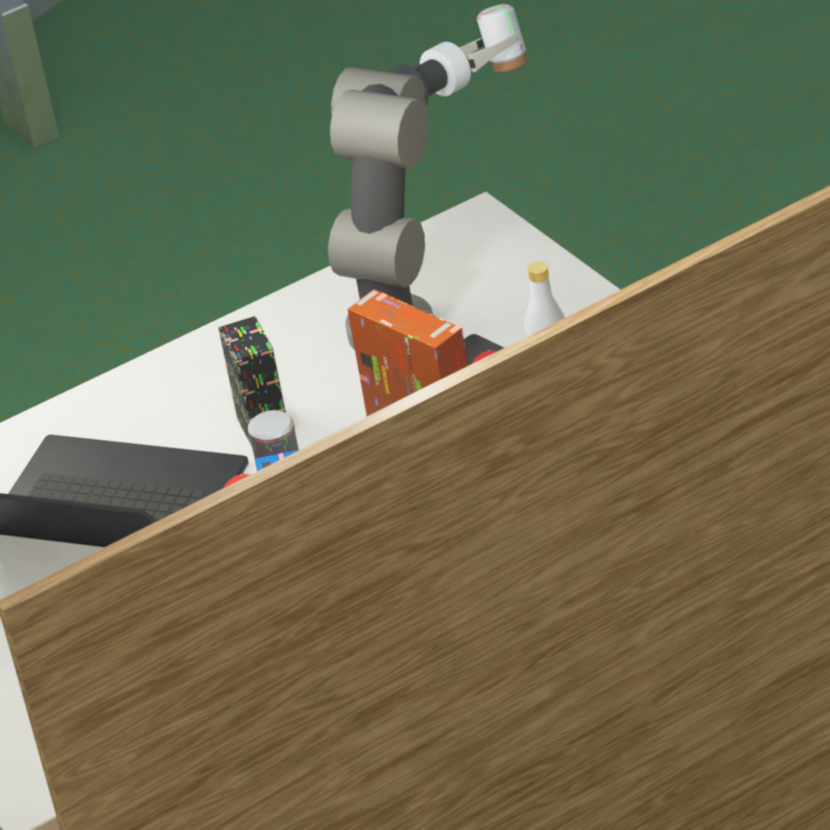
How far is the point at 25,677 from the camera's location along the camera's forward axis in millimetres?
3691

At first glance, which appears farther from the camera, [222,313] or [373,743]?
[222,313]

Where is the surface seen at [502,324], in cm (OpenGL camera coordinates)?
(13.4, 13.8, -493.6)

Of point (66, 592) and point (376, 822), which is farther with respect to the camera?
point (376, 822)

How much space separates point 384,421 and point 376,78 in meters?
1.24

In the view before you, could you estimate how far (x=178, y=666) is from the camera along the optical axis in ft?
12.52

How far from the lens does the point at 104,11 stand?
25.215 feet

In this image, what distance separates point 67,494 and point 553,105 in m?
2.62

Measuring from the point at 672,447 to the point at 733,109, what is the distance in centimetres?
296.9

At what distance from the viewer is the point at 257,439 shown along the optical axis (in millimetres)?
4596

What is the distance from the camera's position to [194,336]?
16.468 feet

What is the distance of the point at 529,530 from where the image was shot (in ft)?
13.25

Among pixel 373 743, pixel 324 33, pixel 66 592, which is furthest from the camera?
pixel 324 33

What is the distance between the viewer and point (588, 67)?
7194mm

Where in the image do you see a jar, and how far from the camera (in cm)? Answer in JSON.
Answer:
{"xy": [500, 30], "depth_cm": 510.0}

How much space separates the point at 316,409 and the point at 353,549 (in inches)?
37.80

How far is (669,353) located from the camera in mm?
4030

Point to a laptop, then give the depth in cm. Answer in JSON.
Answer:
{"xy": [109, 483], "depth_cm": 473.1}

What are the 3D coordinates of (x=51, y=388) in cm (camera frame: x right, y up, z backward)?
(-73.4, 5.5, -649.5)
